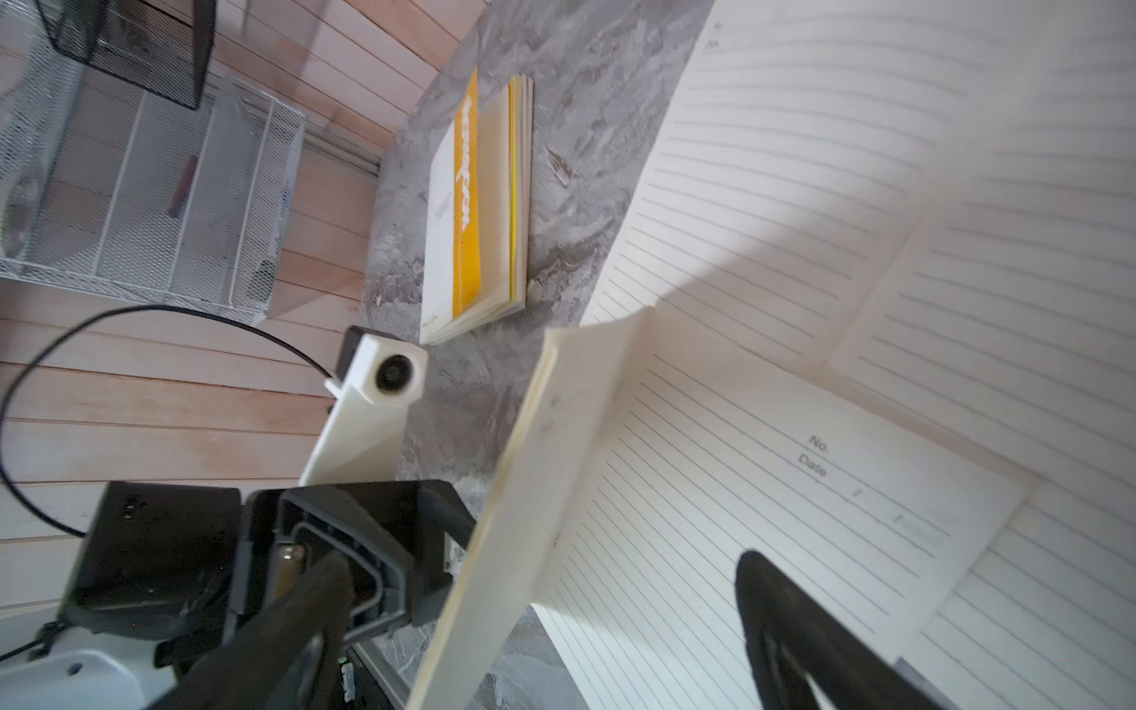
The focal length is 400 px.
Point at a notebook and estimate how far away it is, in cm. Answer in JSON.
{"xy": [475, 272], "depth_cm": 32.0}
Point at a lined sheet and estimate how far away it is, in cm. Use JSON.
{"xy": [826, 114], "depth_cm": 17.9}
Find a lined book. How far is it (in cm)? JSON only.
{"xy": [838, 386], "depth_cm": 16.0}
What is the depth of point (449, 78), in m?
0.554
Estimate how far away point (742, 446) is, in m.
0.184
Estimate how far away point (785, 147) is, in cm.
19.0
